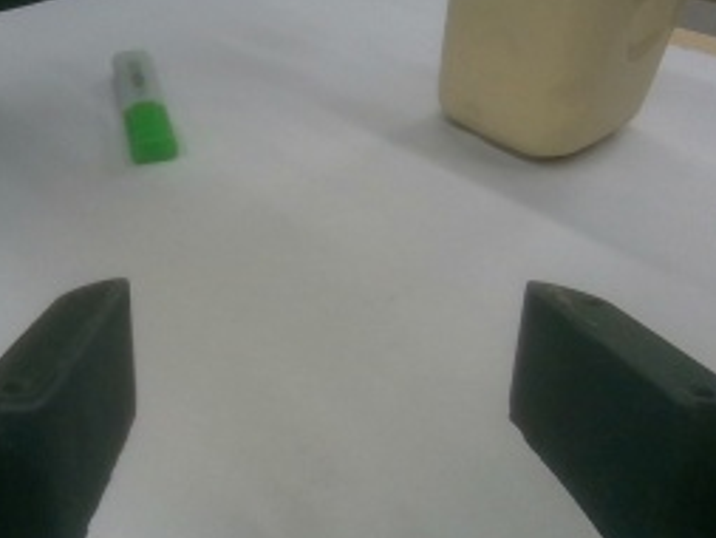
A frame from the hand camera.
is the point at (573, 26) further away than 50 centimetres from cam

No.

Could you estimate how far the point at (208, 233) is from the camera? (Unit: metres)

Approximately 0.261 metres.

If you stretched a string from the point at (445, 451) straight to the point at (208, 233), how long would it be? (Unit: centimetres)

Approximately 13.5 centimetres.

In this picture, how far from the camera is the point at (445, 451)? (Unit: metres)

Approximately 0.190 metres.

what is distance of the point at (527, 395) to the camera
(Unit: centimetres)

Approximately 10.5 centimetres.

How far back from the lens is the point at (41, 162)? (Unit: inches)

Approximately 11.6 inches.

